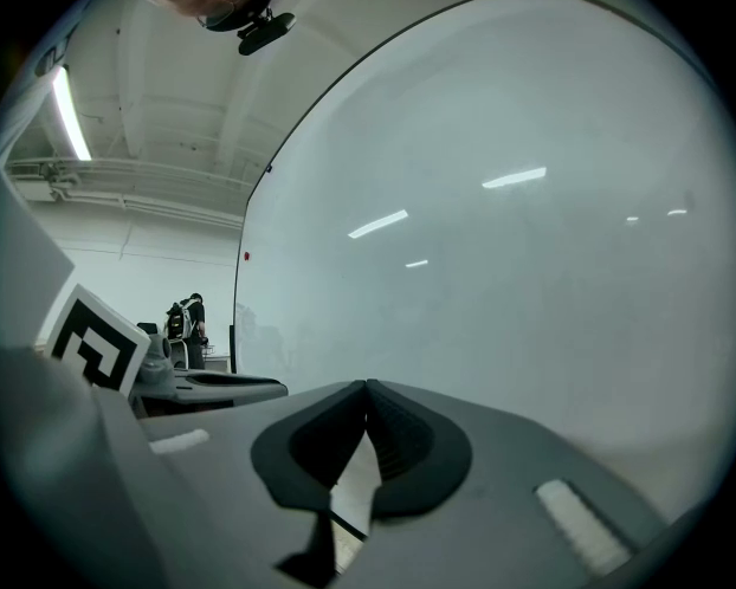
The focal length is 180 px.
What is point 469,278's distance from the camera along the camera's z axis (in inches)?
4.10

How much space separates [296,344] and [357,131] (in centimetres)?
31.2

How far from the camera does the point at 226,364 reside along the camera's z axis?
6.861 ft

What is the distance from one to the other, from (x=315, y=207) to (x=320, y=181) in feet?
0.15

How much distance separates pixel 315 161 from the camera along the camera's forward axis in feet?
0.84

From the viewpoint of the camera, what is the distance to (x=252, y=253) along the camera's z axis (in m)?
0.46

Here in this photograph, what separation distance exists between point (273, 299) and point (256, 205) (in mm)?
442

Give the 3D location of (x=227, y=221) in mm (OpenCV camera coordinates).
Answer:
(-2118, -1091, 2166)

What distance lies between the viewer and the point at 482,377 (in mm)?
94

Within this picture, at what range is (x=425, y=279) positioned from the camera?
125 mm

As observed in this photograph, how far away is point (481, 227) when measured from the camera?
99 mm

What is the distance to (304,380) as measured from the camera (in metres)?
0.23

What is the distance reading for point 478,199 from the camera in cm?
9.9

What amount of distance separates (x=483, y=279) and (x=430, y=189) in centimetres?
8.0

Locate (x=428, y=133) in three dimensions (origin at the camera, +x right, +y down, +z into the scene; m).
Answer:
(0.055, -0.146, 0.123)

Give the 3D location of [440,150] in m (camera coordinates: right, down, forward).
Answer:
(0.060, -0.118, 0.117)

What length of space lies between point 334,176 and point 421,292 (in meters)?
0.20

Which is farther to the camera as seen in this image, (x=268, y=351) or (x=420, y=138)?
(x=268, y=351)

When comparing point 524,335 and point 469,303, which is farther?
point 469,303

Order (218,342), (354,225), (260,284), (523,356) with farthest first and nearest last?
(218,342) → (260,284) → (354,225) → (523,356)

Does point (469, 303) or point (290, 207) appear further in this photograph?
point (290, 207)

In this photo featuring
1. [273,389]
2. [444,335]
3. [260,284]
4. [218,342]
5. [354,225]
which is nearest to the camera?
[444,335]

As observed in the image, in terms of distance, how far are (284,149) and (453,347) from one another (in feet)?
2.06
